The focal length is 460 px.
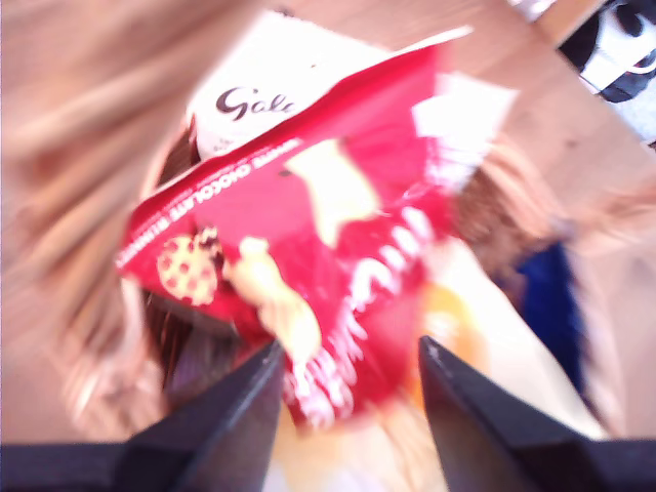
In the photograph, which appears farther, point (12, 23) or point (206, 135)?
point (12, 23)

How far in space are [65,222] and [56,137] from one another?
59 millimetres

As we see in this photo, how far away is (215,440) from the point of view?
0.083m

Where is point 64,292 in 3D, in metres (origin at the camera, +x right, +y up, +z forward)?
(-0.154, -0.023, 0.265)

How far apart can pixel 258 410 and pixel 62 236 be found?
22.6 cm

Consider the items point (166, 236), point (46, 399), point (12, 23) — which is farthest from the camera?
point (12, 23)

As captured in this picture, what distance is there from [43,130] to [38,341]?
134mm

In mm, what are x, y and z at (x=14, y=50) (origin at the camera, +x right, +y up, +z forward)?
(-213, 134, 307)

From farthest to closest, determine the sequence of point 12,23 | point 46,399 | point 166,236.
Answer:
point 12,23
point 46,399
point 166,236

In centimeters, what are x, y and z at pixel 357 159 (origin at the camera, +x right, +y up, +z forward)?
(0.8, 3.4, 17.3)

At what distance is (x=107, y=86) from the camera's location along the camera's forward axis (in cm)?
31.6

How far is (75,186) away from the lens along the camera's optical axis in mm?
287

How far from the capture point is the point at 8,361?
0.247m

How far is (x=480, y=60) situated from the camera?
42.4 centimetres

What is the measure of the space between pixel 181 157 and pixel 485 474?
0.165 metres

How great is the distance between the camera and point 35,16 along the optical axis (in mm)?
320

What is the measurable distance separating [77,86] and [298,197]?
0.231 m

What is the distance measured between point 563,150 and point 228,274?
1.181ft

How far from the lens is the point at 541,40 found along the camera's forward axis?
0.452 meters

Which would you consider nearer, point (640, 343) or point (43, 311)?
point (43, 311)

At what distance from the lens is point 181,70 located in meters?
0.337

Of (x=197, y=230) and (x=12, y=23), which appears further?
(x=12, y=23)

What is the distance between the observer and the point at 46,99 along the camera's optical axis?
0.988 ft
